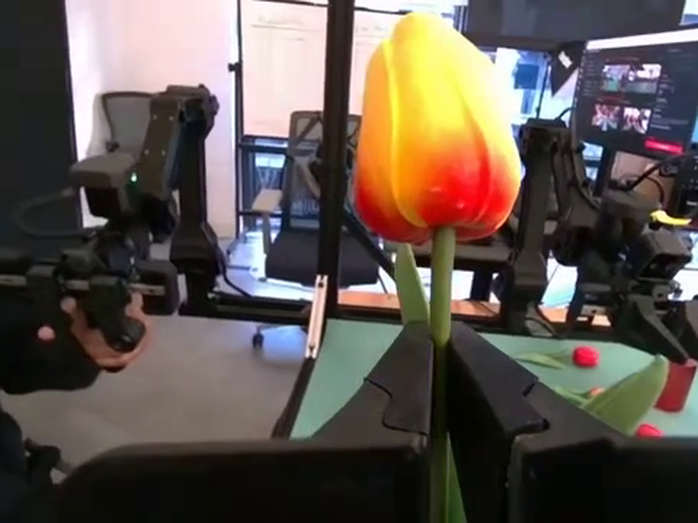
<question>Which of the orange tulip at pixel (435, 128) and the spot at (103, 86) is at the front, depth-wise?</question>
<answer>the orange tulip at pixel (435, 128)</answer>
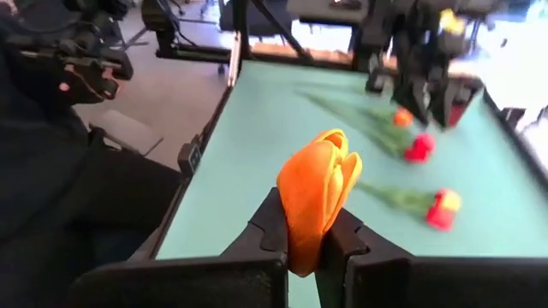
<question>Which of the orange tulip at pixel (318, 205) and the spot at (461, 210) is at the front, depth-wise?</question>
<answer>the orange tulip at pixel (318, 205)</answer>
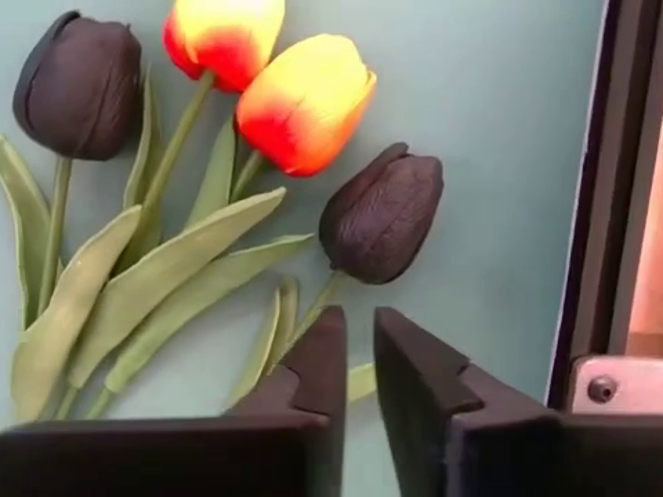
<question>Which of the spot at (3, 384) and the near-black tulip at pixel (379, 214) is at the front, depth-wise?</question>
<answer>the near-black tulip at pixel (379, 214)</answer>
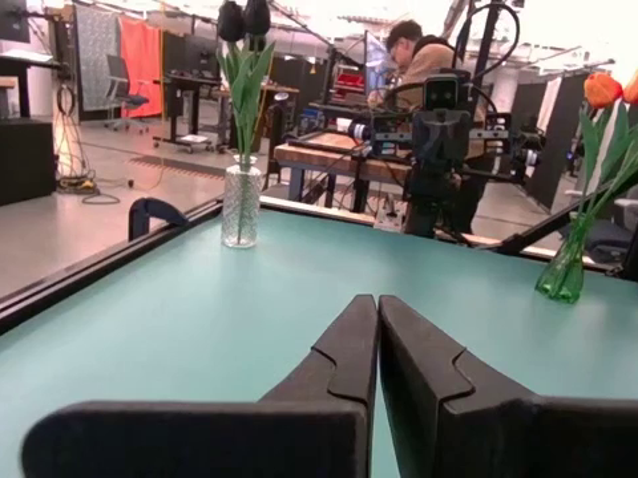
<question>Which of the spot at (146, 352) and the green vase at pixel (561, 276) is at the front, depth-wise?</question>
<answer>the spot at (146, 352)</answer>
